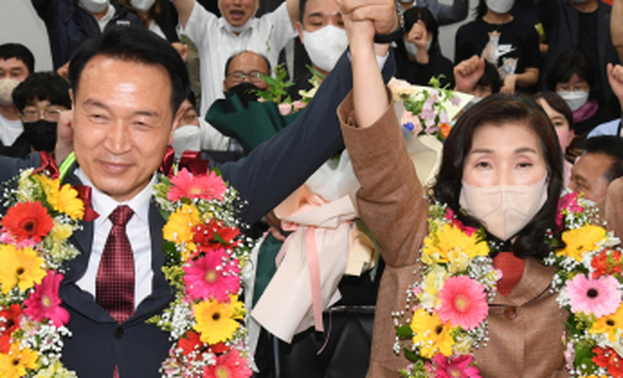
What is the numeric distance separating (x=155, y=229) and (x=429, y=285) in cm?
67

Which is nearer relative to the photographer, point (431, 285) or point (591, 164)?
point (431, 285)

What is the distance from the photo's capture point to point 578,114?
565 cm

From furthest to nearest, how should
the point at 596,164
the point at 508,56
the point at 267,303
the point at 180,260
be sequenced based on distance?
the point at 508,56 → the point at 596,164 → the point at 267,303 → the point at 180,260

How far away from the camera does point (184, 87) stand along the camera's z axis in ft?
6.95

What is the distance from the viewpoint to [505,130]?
2.17 m

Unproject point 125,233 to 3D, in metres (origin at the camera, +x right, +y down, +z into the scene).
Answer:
(-0.42, 0.10, 2.02)

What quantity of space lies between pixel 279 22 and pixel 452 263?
4.09m

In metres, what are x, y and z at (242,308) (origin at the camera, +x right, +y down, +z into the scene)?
(-0.16, 0.28, 2.05)

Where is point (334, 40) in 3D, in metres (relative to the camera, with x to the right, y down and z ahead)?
(0.08, -0.54, 3.27)

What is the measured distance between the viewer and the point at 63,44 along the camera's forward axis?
593 centimetres

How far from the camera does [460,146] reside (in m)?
2.22

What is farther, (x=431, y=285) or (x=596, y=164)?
(x=596, y=164)

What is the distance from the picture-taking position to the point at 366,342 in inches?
119

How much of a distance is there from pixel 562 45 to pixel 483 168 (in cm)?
490

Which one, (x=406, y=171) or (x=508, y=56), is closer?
(x=406, y=171)

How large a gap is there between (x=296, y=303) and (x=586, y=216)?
920mm

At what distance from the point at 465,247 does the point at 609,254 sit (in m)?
0.36

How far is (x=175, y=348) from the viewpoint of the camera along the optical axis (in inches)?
78.1

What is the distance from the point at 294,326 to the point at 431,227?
74 cm

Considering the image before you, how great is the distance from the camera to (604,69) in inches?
271

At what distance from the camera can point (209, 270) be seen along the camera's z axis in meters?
2.00

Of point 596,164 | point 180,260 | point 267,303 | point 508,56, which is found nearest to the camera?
point 180,260
